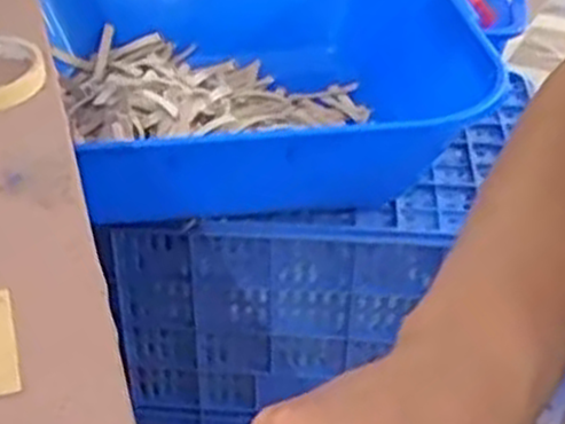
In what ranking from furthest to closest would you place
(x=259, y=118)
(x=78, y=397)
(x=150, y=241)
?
(x=259, y=118)
(x=150, y=241)
(x=78, y=397)

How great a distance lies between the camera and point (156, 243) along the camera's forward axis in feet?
3.460

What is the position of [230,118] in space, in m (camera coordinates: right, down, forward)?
(-0.068, -0.121, 1.150)

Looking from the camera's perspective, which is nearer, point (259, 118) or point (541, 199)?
point (541, 199)

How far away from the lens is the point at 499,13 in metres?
1.707

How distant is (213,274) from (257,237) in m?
0.086

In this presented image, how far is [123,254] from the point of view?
1.071 m

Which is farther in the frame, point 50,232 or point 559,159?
point 50,232

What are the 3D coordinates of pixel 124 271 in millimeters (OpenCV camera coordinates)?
(-197, 73, 1087)

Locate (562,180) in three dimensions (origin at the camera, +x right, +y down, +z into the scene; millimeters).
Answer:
(111, -13, 374)

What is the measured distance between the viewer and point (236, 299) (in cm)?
111.2

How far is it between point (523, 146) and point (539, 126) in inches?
0.49

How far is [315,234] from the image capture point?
104.3 cm

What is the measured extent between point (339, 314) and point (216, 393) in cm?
22.1

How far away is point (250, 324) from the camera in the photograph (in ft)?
3.726

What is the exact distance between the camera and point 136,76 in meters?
1.210

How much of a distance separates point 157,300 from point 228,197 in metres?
0.204

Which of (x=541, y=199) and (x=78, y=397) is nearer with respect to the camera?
(x=541, y=199)

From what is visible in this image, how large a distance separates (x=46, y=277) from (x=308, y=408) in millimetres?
237

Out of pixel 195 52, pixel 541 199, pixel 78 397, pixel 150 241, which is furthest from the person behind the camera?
pixel 195 52

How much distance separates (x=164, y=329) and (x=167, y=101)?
297 mm

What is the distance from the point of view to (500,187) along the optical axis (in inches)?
15.47

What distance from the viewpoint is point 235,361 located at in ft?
3.847
